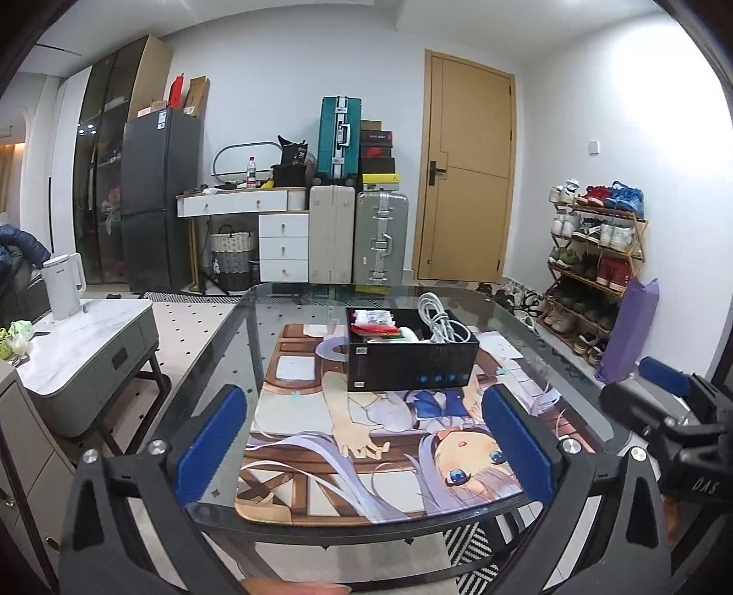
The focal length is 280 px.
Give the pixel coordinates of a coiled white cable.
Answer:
[440,321]

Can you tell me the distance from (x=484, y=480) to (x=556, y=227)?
176.7cm

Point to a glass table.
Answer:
(537, 343)

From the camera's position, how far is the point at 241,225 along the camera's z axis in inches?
83.89

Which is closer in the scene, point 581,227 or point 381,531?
point 381,531

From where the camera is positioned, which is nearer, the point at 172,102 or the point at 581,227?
the point at 581,227

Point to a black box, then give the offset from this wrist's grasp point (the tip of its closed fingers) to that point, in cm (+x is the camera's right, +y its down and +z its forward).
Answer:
(412, 366), offset (6.3, 4.6, 22.6)

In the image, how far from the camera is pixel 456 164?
2127 mm

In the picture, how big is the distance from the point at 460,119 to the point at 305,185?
1487mm

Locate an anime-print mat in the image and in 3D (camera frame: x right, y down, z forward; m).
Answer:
[321, 412], at (-0.052, 0.130, 0.319)

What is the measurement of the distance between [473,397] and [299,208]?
170.7 centimetres

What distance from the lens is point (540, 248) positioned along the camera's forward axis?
199.5 cm

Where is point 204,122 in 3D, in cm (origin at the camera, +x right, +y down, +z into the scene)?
(-138.0, -156.6, 175.9)

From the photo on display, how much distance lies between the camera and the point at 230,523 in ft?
0.54

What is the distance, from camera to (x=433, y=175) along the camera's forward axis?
2.16 metres

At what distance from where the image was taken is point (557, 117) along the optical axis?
4.901ft

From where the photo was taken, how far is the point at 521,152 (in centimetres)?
207.6

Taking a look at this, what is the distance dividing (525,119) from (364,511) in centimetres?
300.2

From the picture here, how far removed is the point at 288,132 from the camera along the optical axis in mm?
1898

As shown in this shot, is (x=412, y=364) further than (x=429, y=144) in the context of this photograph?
No

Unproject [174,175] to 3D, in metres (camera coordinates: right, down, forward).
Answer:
(-1.408, -0.958, 1.570)
